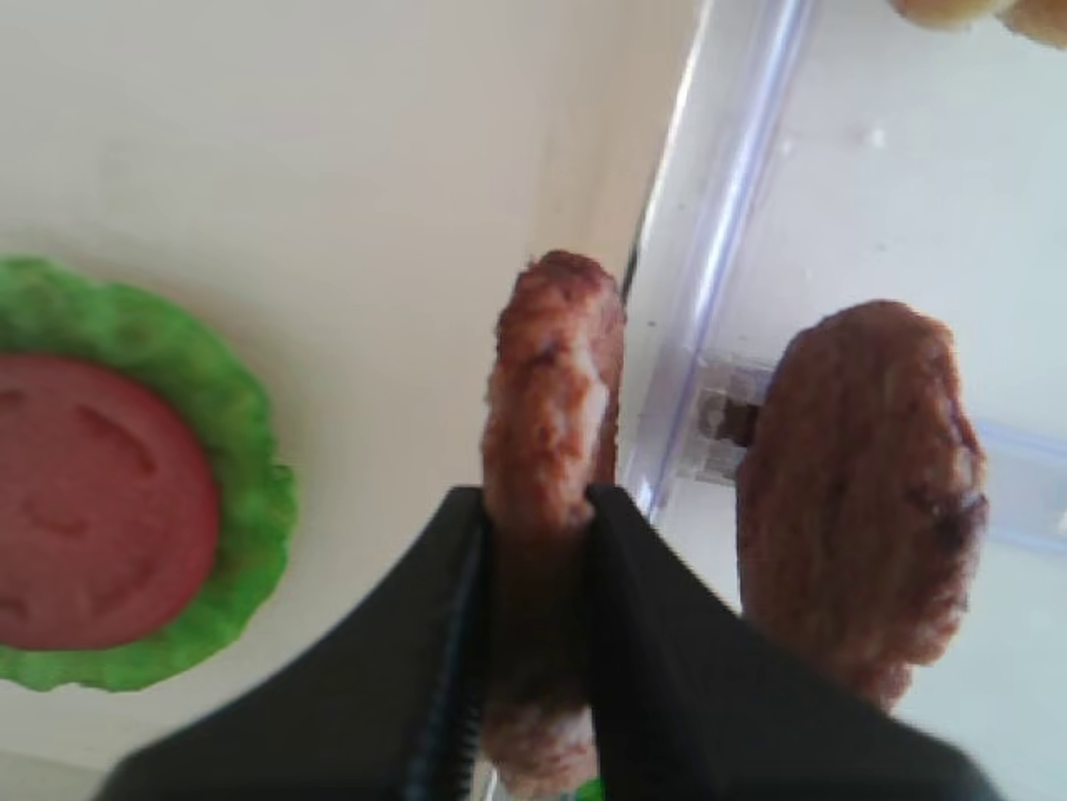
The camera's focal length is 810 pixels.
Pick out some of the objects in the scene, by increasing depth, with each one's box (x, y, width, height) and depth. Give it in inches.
- green lettuce leaf: [0, 257, 297, 434], 7.9 in
- red tomato slice: [0, 354, 220, 295], 8.1 in
- clear plastic container: [624, 0, 443, 799], 8.4 in

